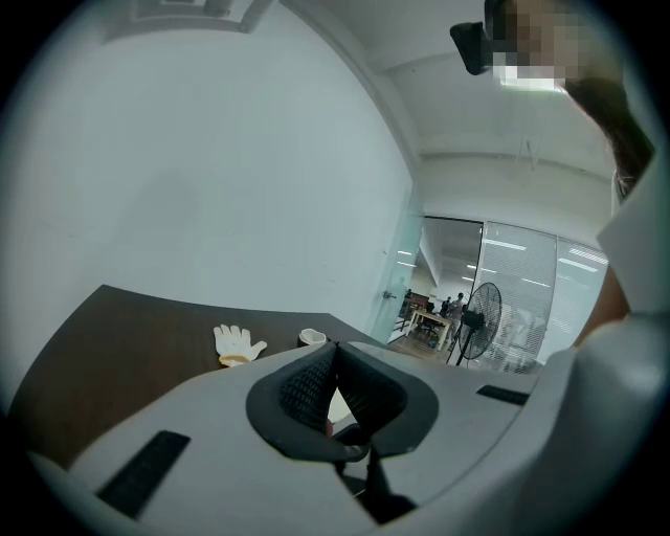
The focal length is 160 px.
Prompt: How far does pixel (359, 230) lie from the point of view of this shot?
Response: 1386 millimeters

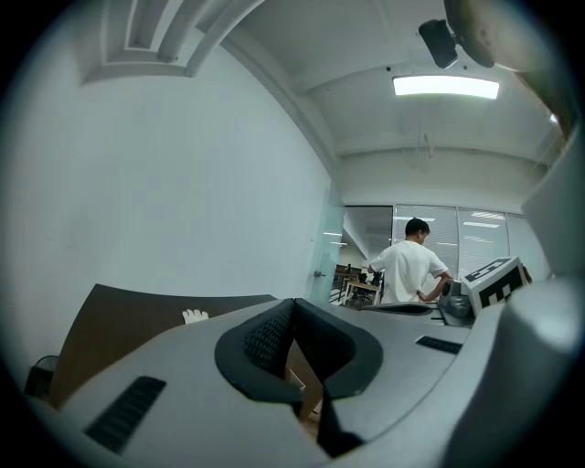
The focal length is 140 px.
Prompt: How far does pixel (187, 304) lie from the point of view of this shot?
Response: 625 millimeters

